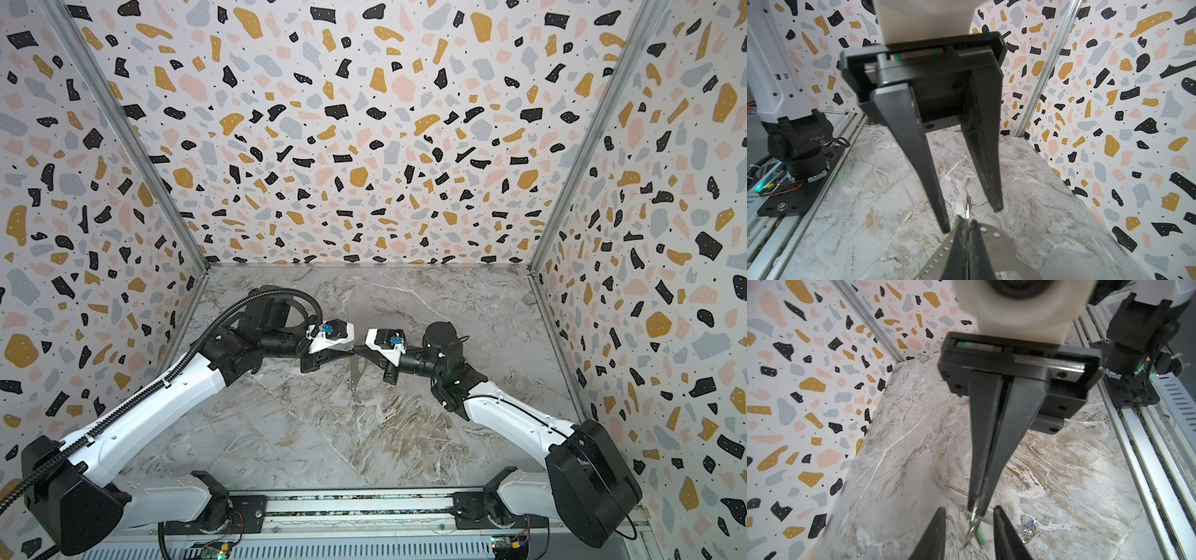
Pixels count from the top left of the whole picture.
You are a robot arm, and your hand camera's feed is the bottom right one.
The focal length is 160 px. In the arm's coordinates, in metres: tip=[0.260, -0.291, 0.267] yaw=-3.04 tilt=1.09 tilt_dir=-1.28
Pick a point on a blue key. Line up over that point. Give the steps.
Blue key: pixel (1030, 523)
Where the gripper would land: (1013, 533)
Error right in the image ≈ 0.034 m
Error up in the image ≈ 0.015 m
Image right, in the arm's axes = (cos(yaw), sin(yaw)) = (cos(-3.04), sin(-3.04)) = (-0.995, -0.101)
Image up, in the arm's axes = (-sin(yaw), cos(yaw)) = (0.101, -0.995)
Move = error right × image right + error up × image up = 0.034 × (-0.995, -0.101) + 0.015 × (0.101, -0.995) = (-0.032, -0.018) m
New position = tip + move = (0.260, -0.291) + (-0.032, -0.018) = (0.228, -0.309) m
Length of the move = √((-0.032)² + (-0.018)²) = 0.037 m
Lined up already (within 0.02 m)? 0.037 ≥ 0.02, so no
